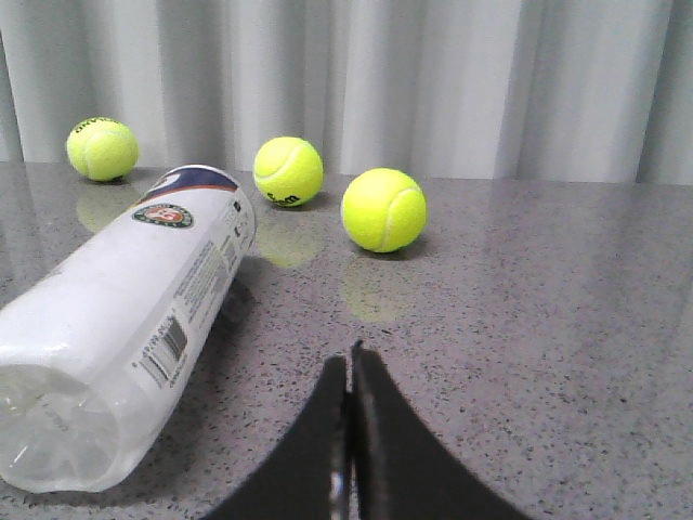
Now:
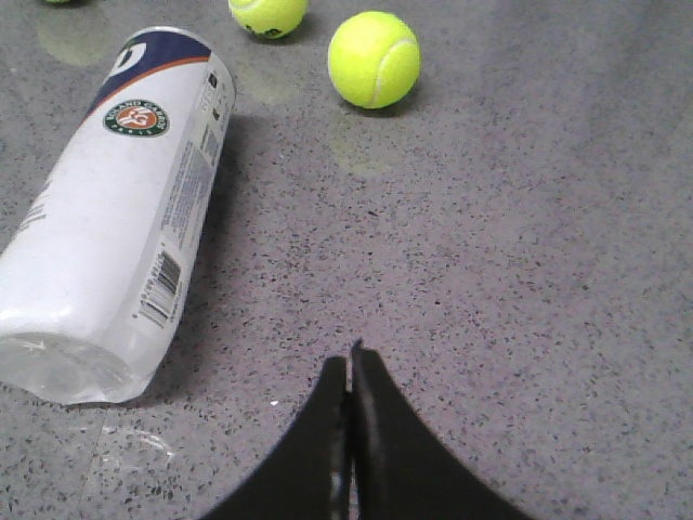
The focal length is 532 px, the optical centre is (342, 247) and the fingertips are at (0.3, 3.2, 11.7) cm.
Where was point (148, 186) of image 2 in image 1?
[167, 260]
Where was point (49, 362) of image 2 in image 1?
[26, 425]
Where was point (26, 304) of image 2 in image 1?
[23, 336]
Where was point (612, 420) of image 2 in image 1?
out of view
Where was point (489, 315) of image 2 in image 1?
[522, 424]
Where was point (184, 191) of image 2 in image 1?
[200, 275]
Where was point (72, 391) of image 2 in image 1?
[43, 472]
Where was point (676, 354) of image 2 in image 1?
out of view
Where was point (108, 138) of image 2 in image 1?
[135, 225]
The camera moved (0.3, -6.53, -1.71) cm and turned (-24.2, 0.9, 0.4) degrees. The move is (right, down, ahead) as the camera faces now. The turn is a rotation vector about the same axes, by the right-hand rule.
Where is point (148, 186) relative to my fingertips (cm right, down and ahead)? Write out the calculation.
Same point in image 1: (167, 260)
Lens distortion: small
With the camera's turn undone = (167, 260) rotated by (24.2, -0.9, -0.4) degrees = (142, 24)
Disparity in y = 24 - 186 = -162 px
Pixels from centre = 24 - 247 = -223 px
Depth = (focal length × move down - pixels from centre × move ahead) / disparity = (532 × (-6.53) - (-223) × (-1.71)) / (-162) = (-3473.96 - 381.33) / (-162) = -3855.29 / (-162) = 23.8 cm
Right of the camera = (x - centre x) × depth / focal length = (148 - 342) × 23.8 / 532 = -8.7 cm
Down from the camera = (y - centre y) × depth / focal length = (186 - 247) × 23.8 / 532 = -2.7 cm
From the fingertips = (right, down, depth) - fingertips = (-8.7, -2.7, 23.8) - (0.3, 3.2, 11.7) = (-9.0, -5.9, 12.1) cm
Between the fingers? no
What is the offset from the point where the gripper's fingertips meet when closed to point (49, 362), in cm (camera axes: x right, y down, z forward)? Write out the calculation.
Same point in image 1: (26, 425)
Lens distortion: small
With the camera's turn undone = (26, 425) rotated by (24.2, -0.9, -0.4) degrees = (31, 197)
Disparity in y = 197 - 362 = -165 px
Pixels from centre = 197 - 247 = -50 px
Depth = (focal length × move down - pixels from centre × move ahead) / disparity = (532 × (-6.53) - (-50) × (-1.71)) / (-165) = (-3473.96 - 85.5) / (-165) = -3559.46 / (-165) = 21.6 cm
Right of the camera = (x - centre x) × depth / focal length = (49 - 342) × 21.6 / 532 = -11.9 cm
Down from the camera = (y - centre y) × depth / focal length = (362 - 247) × 21.6 / 532 = 4.7 cm
From the fingertips = (right, down, depth) - fingertips = (-11.9, 4.7, 21.6) - (0.3, 3.2, 11.7) = (-12.2, 1.5, 9.9) cm
Between the fingers? no
